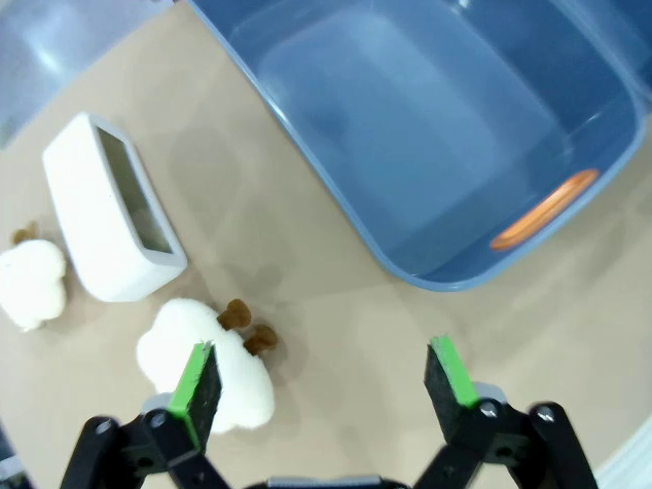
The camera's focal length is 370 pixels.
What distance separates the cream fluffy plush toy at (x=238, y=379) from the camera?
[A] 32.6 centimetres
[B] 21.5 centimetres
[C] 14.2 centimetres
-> B
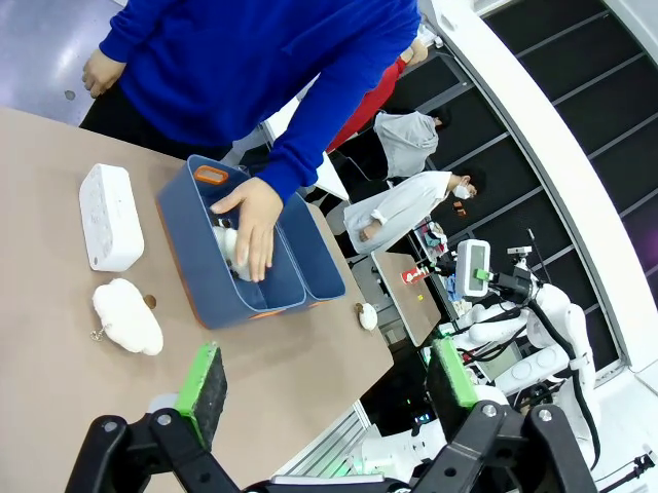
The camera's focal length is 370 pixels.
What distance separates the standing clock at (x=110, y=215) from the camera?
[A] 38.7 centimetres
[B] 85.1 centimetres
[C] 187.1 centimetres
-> A
